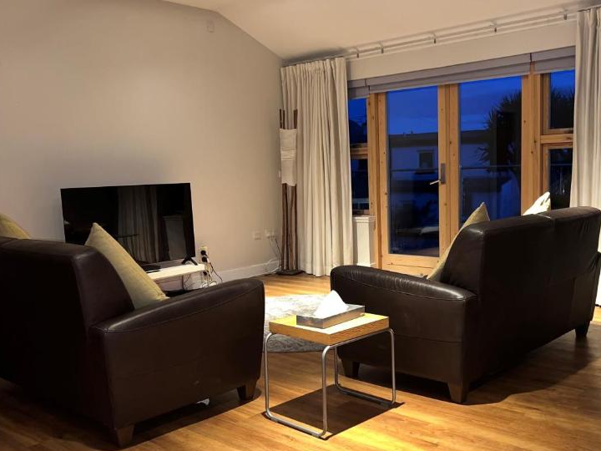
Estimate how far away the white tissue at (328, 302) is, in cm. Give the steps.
Edges: (313, 316), (338, 293)
Real size: about 15.9 cm
Size in the image = sqrt((338 - 313)^2 + (316 - 293)^2) = 34 px
Focal length: about 640 px
Distance from the camera = focal length * real size / size in the image = 640 * 15.9 / 34 = 299.3 cm
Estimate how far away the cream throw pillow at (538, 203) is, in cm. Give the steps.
Edges: (522, 215), (550, 194)
Real size: about 21.2 cm
Size in the image = sqrt((550 - 522)^2 + (215 - 194)^2) = 35 px
Distance from the camera = focal length * real size / size in the image = 640 * 21.2 / 35 = 387.7 cm
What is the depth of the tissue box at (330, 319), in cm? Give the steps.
Edges: (297, 324), (365, 310)
Real size: about 32.5 cm
Size in the image = sqrt((365 - 297)^2 + (324 - 310)^2) = 69 px
Distance from the camera = focal length * real size / size in the image = 640 * 32.5 / 69 = 301.4 cm
